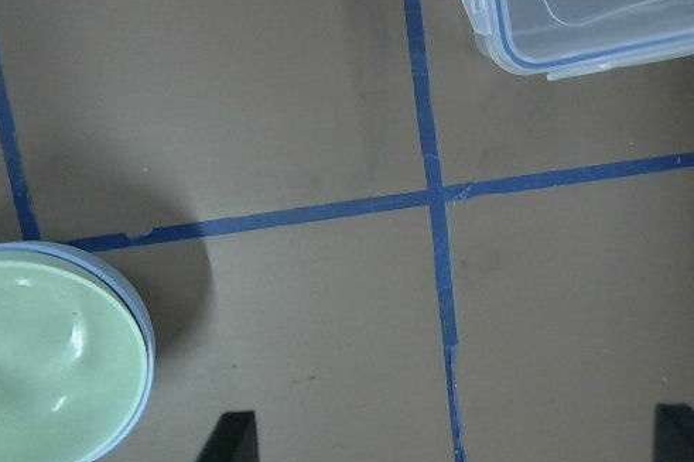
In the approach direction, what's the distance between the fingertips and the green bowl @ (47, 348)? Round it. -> 9 in
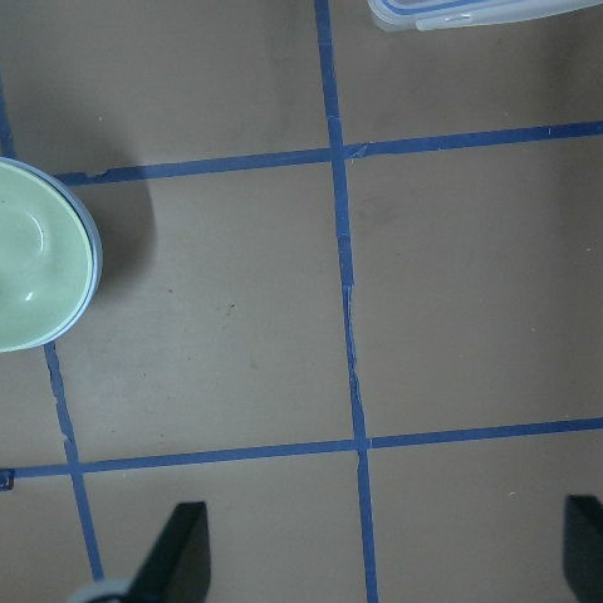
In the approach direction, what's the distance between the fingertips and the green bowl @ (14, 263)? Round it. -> 11 in
